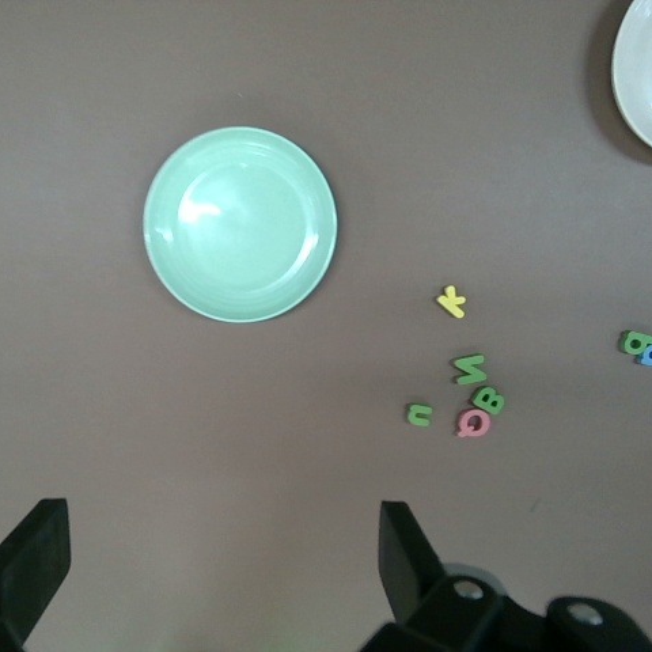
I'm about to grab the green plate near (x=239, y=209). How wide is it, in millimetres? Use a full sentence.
The green plate near (x=239, y=209) is roughly 199 mm across.
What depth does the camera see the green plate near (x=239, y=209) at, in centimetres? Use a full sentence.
Along the camera's viewing axis, the green plate near (x=239, y=209) is 56.3 cm out.
